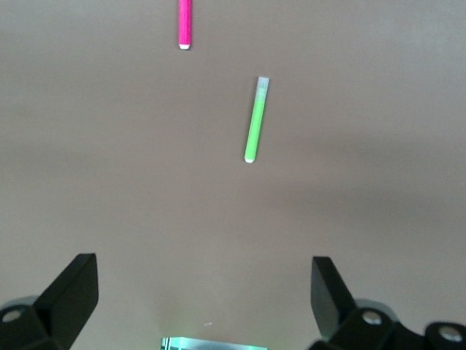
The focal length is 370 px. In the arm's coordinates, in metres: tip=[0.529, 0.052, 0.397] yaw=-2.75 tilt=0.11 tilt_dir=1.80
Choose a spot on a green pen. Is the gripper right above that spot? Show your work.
Green pen: at (262, 81)
Where the gripper would land: (227, 112)
Gap right in the picture ≈ 0.053 m
Gap up in the picture ≈ 0.046 m
Picture right, in the arm's axes = (cos(yaw), sin(yaw)) = (cos(-2.75), sin(-2.75)) = (-0.924, -0.382)
Picture up, in the arm's axes = (-sin(yaw), cos(yaw)) = (0.382, -0.924)
Move = gap right × picture right + gap up × picture up = 0.053 × (-0.924, -0.382) + 0.046 × (0.382, -0.924) = (-0.031, -0.063) m
New position = tip + move = (0.529, 0.052) + (-0.031, -0.063) = (0.498, -0.011) m
Length of the move = √((-0.031)² + (-0.063)²) = 0.070 m
Lined up (within 0.02 m)? 0.070 ≥ 0.02, so no
